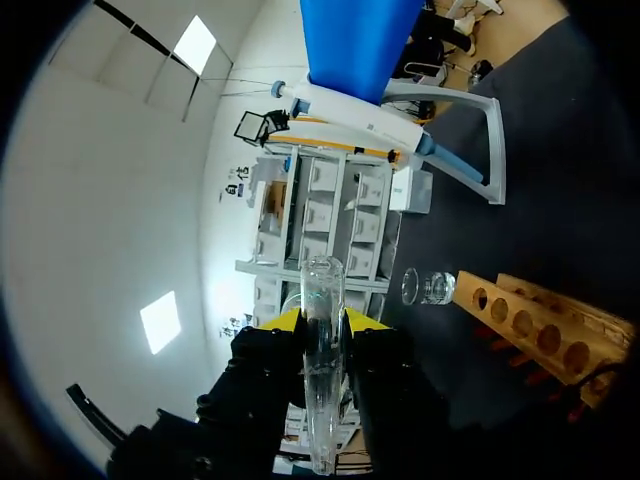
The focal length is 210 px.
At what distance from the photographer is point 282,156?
87.92 inches

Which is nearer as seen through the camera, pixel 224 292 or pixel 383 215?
pixel 383 215

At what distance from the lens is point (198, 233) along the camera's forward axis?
95.03 inches

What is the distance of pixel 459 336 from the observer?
25.7 centimetres

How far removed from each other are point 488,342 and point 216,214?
106.69 inches

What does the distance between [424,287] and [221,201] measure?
253.5 centimetres

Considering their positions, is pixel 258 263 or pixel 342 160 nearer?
pixel 342 160

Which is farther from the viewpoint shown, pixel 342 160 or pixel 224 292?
pixel 224 292

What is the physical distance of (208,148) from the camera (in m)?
2.263

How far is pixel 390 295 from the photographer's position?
2.118 ft

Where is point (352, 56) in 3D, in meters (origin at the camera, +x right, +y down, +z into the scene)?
(0.020, -0.124, 0.107)

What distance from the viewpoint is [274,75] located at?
2.101 m

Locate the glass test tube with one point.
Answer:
(322, 291)

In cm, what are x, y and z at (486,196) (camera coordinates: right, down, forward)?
(21.8, -5.0, 21.9)

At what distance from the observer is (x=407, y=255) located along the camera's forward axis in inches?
21.90

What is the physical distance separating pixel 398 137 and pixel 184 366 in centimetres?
338.4

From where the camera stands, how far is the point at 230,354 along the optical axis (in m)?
2.670

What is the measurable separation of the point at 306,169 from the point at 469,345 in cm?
218.6
